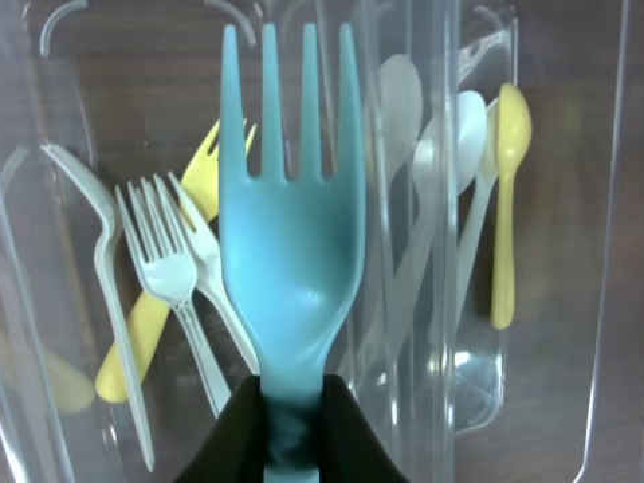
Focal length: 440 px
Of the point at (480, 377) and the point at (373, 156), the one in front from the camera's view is the point at (373, 156).
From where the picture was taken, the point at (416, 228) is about 10.6 inches away.
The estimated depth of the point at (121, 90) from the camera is 8.1 inches.
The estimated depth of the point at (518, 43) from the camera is 11.0 inches.
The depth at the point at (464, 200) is 11.0 inches.
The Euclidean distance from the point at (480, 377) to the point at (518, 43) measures 8.9 inches.
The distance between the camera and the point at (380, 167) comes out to 9.9 inches.
